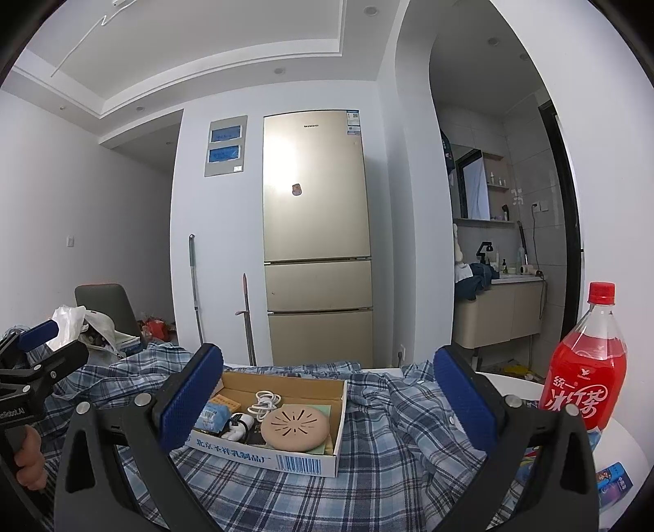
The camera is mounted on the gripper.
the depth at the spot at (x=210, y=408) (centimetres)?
27

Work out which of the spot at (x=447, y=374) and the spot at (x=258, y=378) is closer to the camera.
spot at (x=447, y=374)

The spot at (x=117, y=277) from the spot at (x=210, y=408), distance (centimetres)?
303

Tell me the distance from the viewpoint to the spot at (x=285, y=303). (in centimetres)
122

